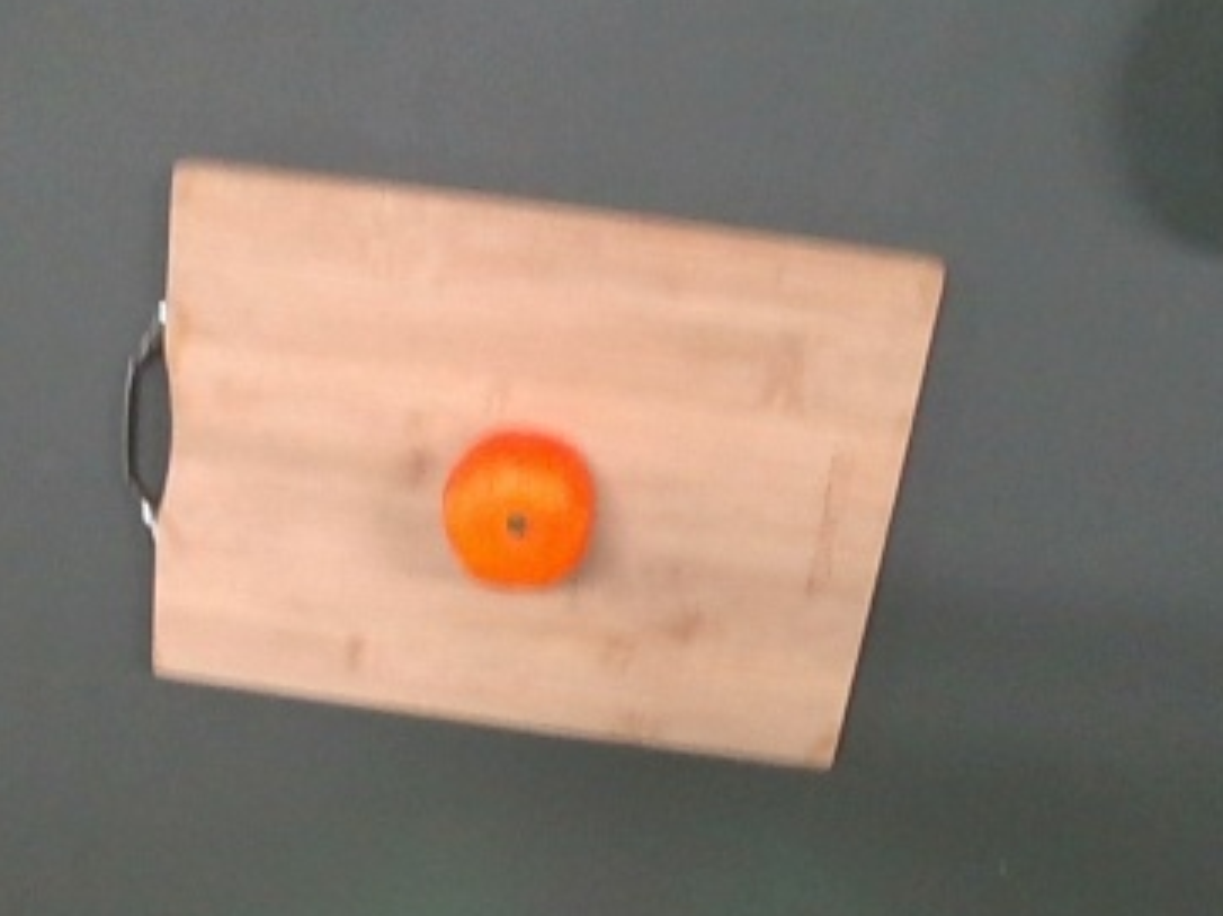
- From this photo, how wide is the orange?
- 6.1 cm
